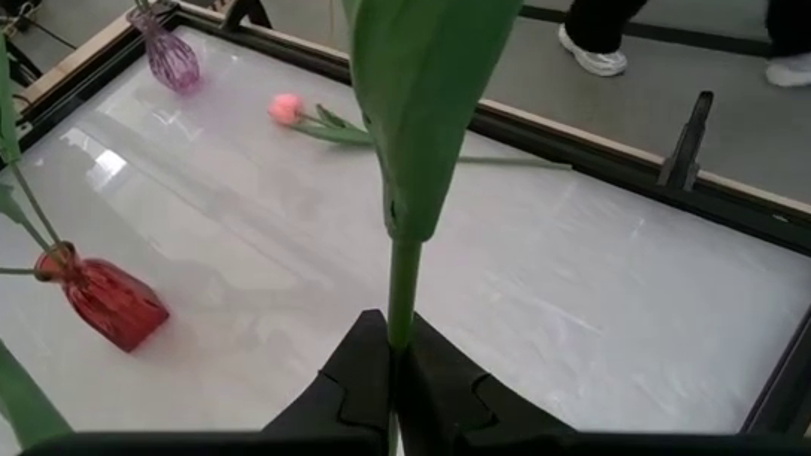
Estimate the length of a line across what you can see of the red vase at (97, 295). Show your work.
Real span ≈ 5.1 cm
Endpoints: (81, 316), (119, 268)
Span in pixels = √((119 − 81)² + (316 − 268)²) = 61 px
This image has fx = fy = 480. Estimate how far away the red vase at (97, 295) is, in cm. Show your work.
Distance from the camera = focal length × real span / span in pixels = 480 × 5.1 / 61 = 40.1 cm
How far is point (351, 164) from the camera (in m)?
0.505
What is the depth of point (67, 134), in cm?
69.9
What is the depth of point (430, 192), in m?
0.082
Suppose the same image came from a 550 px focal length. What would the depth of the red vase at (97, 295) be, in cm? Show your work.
Distance from the camera = focal length × real span / span in pixels = 550 × 5.1 / 61 = 46.0 cm
